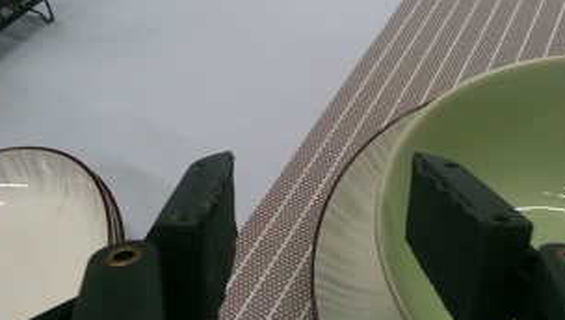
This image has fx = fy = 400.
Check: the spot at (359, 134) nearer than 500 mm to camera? Yes
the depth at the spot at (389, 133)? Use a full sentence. Measured from the camera, the spot at (389, 133) is 185 mm away.
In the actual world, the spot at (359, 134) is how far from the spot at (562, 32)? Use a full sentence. The actual distance between the spot at (359, 134) and the spot at (562, 32) is close to 141 mm.
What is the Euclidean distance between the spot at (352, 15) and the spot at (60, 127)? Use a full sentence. The actual distance between the spot at (352, 15) and the spot at (60, 127) is close to 232 mm.
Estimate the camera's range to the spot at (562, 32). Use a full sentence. From the viewpoint of this photo, the spot at (562, 32) is 241 mm away.
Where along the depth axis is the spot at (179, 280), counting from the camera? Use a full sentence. Looking through the camera, the spot at (179, 280) is about 74 mm away.
